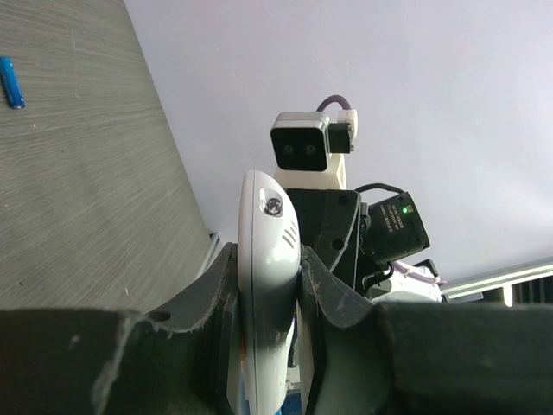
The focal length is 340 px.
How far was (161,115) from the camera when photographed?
2.113 feet

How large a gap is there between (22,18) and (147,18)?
0.348m

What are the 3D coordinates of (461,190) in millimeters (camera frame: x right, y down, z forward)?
(418, -42, 764)

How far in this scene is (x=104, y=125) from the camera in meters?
0.431

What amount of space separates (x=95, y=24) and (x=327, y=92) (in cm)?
42.0

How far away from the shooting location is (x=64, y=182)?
329mm

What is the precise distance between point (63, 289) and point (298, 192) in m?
0.221

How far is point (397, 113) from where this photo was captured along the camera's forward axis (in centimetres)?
70.9

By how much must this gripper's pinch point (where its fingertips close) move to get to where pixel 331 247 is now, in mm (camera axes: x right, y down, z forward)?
(38, 6, 68)

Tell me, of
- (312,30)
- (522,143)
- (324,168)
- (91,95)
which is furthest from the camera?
(522,143)

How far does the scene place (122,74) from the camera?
518mm

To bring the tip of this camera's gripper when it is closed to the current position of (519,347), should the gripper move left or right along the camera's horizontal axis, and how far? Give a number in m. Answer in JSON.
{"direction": "right", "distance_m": 0.026}

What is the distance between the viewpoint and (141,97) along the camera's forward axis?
57.1 cm

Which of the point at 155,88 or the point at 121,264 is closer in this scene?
the point at 121,264

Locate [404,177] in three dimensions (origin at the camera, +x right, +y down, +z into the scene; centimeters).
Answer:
(28.4, -7.0, 75.4)

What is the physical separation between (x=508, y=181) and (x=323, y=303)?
2.786ft

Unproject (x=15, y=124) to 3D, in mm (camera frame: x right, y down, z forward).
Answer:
(-224, -73, 287)

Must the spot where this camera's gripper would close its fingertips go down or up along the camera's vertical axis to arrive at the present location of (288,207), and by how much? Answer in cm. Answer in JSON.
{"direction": "up", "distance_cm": 1.9}

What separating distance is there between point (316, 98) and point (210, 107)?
217 millimetres

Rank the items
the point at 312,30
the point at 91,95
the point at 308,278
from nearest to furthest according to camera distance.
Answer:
the point at 308,278, the point at 91,95, the point at 312,30

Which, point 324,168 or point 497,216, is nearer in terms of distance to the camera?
point 324,168

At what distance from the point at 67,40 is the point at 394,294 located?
0.494 metres

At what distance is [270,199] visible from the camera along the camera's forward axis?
4.26 inches

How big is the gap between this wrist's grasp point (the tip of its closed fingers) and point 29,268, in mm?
225

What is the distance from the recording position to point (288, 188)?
0.271 metres

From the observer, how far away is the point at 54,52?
14.39 inches

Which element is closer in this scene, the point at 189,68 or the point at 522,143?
the point at 189,68
